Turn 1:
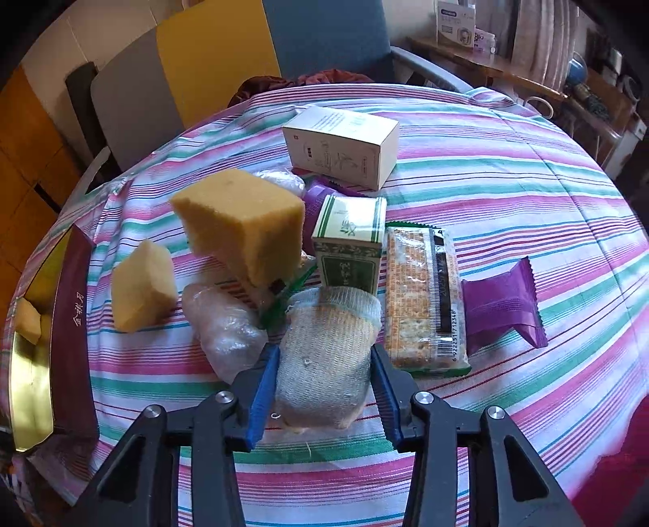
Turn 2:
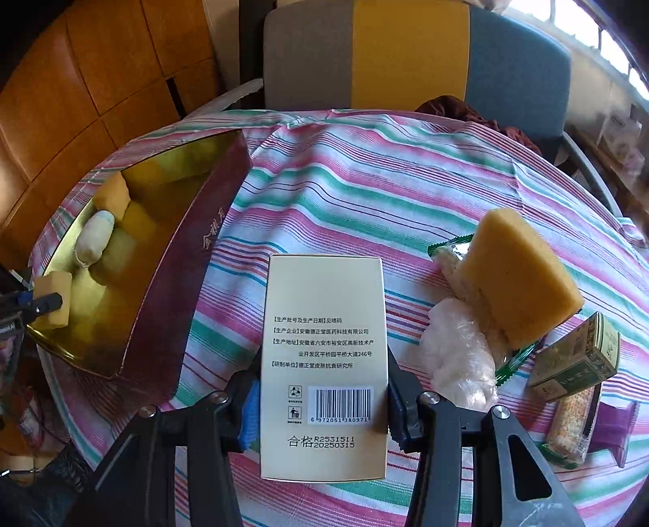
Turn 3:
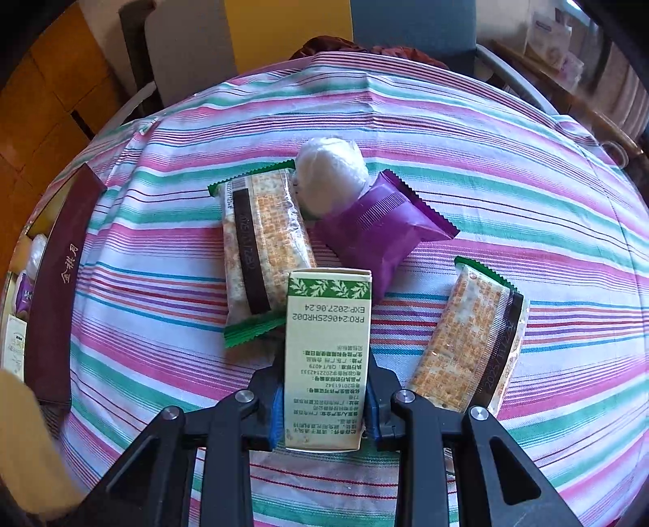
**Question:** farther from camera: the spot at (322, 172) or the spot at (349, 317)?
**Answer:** The spot at (322, 172).

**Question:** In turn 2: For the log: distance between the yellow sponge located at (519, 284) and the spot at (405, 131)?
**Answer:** 11.3 inches.

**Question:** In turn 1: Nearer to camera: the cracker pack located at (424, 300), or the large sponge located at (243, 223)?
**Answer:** The large sponge.

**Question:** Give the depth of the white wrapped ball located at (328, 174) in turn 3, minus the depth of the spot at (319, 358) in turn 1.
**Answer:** 1.0 inches.

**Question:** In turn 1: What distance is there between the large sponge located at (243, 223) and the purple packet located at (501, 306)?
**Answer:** 5.6 inches.

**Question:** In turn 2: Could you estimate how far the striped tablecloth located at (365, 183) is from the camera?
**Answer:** 9.4 inches.

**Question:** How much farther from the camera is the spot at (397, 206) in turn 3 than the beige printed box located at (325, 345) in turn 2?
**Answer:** 1.1 inches.

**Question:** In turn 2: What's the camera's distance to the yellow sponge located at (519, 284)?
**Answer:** 4.0 inches.

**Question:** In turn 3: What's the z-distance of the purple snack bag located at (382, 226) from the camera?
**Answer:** 4.5 inches.

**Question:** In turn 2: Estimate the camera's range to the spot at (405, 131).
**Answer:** 11.5 inches.

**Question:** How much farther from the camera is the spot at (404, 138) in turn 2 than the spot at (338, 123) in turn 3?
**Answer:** 3.7 inches.

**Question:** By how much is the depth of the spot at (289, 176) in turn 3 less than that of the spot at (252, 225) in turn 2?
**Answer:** 2.5 inches.

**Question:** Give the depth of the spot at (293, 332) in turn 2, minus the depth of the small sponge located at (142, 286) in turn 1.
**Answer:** -2.6 inches.

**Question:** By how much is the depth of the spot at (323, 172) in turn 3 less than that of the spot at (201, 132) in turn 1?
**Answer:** 7.1 inches.

